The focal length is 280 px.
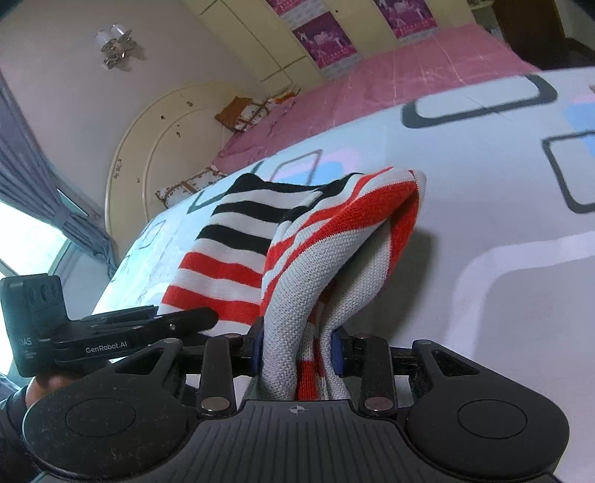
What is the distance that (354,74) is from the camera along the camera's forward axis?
1354 mm

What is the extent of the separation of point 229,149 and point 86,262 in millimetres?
1155

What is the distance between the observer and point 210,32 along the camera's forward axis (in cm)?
178.1

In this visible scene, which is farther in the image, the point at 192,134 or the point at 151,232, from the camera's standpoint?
the point at 192,134

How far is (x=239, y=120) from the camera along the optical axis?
1813 millimetres

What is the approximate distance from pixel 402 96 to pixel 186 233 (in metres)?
0.914

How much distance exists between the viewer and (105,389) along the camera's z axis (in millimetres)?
54

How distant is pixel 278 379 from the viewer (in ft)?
0.341

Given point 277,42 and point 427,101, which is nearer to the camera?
point 427,101

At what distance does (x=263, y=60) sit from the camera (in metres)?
2.055

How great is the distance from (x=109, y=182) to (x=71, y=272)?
0.506m

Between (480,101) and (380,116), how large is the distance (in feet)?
0.565

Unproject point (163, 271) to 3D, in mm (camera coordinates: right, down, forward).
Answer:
(-297, 24, 559)

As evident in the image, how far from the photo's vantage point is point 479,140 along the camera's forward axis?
254 mm

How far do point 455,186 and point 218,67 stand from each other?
7.732 feet

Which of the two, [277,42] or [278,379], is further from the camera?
[277,42]

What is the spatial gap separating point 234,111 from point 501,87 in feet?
6.332

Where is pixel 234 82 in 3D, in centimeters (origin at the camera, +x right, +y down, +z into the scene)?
(-55.0, -150.5, 198.1)

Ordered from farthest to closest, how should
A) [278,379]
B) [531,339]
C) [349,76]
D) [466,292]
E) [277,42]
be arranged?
[277,42]
[349,76]
[466,292]
[531,339]
[278,379]

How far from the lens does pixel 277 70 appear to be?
83.77 inches

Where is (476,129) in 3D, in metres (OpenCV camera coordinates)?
(0.217, -0.161, 0.266)

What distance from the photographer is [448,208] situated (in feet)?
0.773

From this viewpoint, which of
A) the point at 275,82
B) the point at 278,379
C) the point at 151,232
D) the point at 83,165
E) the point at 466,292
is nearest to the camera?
the point at 278,379
